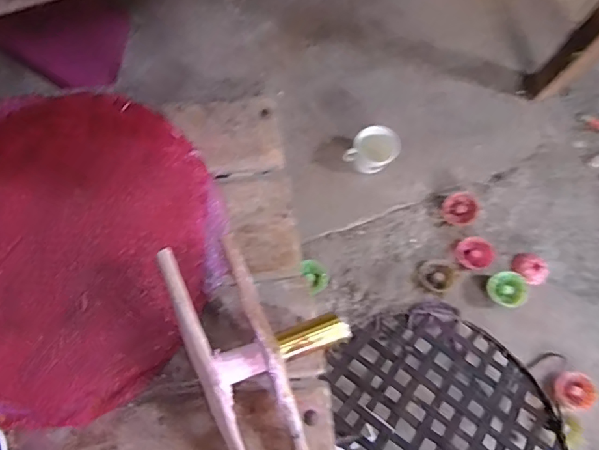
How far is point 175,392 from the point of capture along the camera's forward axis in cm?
52.5

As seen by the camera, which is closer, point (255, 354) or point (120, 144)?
point (255, 354)

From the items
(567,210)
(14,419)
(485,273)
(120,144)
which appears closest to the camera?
(14,419)

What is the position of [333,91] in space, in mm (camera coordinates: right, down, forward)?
(66, -282, 1051)

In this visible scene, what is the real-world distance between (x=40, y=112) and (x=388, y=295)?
67.4cm

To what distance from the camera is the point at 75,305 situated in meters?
0.529

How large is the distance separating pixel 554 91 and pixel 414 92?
262 mm

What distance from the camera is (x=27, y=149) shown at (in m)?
0.566

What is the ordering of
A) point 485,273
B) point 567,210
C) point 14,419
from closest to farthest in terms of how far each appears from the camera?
point 14,419, point 485,273, point 567,210

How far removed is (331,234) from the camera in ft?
3.146

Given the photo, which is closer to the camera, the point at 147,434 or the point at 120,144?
the point at 147,434

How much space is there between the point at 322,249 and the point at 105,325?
505 millimetres

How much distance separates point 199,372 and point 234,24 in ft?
2.666

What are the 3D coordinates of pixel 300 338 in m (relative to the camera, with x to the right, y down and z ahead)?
(-0.001, 0.124, 0.523)

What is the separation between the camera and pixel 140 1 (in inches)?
40.24

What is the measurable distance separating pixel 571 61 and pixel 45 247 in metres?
0.967

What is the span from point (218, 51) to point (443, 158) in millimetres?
515

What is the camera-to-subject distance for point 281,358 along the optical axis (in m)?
0.501

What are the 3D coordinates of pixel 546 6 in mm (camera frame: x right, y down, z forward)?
(526, -471, 1143)

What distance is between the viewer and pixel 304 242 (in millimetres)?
948

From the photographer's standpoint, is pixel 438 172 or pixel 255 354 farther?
pixel 438 172

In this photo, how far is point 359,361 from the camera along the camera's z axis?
838 millimetres

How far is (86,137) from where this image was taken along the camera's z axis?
581 millimetres
